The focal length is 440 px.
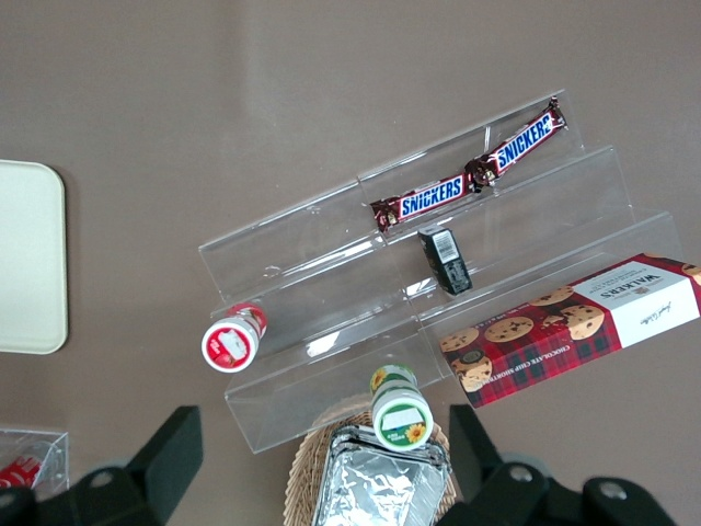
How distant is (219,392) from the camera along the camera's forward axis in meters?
0.608

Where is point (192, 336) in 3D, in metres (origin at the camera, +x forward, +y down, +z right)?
(0.593, 0.105, -0.224)

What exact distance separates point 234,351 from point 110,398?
320 millimetres

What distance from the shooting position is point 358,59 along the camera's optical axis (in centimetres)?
54.9

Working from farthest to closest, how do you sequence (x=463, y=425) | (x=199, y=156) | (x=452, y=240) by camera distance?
(x=199, y=156), (x=452, y=240), (x=463, y=425)

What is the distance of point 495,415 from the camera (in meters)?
0.625

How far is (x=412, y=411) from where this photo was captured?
13.39 inches

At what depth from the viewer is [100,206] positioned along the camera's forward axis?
1.856ft

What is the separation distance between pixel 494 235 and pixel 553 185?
9.8 cm

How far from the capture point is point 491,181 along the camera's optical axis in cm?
51.0

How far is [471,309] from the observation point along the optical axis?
563 millimetres

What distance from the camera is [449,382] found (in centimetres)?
61.8

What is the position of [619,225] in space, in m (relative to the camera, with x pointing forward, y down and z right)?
(0.578, -0.046, 0.346)

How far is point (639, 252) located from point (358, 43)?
43.9cm

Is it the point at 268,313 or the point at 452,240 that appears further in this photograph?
the point at 268,313

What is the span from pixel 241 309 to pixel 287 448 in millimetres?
275

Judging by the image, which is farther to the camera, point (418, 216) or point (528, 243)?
point (528, 243)

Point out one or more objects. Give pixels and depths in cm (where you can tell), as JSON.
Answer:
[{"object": "red tartan cookie box", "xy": [575, 324], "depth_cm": 38.0}, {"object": "clear stepped stand", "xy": [378, 288]}]
